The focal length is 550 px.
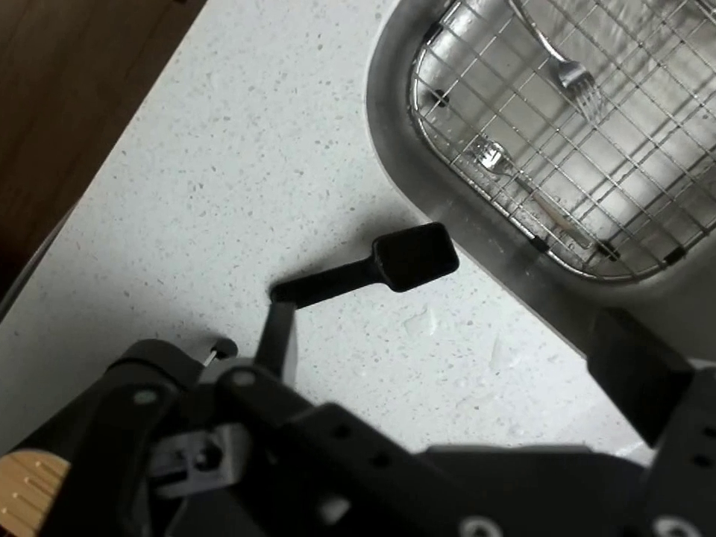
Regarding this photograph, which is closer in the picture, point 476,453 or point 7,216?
point 476,453

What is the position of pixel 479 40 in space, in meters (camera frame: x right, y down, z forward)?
(0.124, -0.233, 0.566)

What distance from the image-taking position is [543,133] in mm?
595

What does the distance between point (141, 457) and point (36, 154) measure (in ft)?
5.39

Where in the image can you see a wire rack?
(605,133)

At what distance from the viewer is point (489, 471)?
92mm

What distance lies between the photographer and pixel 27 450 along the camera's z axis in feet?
0.87

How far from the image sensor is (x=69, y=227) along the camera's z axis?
1.432 feet

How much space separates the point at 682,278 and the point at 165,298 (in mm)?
540

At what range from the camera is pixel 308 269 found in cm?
42.7

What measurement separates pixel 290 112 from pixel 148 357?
0.20 meters

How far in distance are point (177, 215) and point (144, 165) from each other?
4.4cm

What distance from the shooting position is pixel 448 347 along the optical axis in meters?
0.43

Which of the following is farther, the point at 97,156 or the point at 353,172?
the point at 97,156

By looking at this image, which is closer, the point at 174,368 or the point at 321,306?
the point at 174,368

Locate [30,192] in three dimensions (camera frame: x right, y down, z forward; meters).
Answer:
(-0.908, -0.210, 1.492)

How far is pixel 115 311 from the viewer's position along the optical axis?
17.87 inches

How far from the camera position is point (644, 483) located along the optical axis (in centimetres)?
7.9
